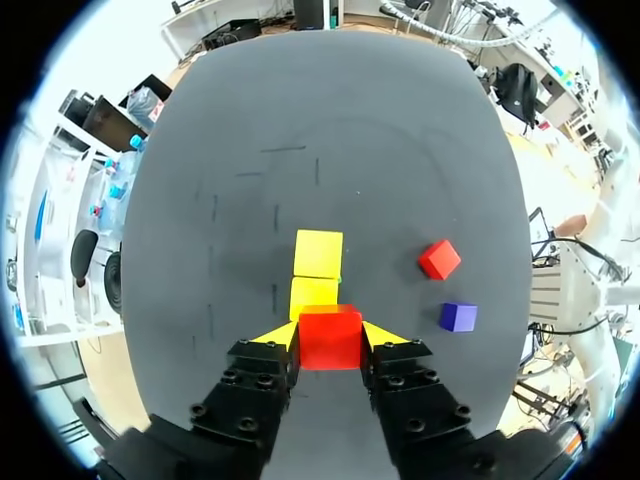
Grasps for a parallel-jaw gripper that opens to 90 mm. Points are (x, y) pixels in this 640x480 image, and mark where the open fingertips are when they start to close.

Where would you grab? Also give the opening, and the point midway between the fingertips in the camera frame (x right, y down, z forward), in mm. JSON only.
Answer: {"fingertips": [[448, 343], [458, 285]], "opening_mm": 71, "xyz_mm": [145, 83, 205]}

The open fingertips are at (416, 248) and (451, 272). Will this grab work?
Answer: Yes

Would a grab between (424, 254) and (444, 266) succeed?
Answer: No

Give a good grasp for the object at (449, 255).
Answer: [[415, 292], [452, 233]]

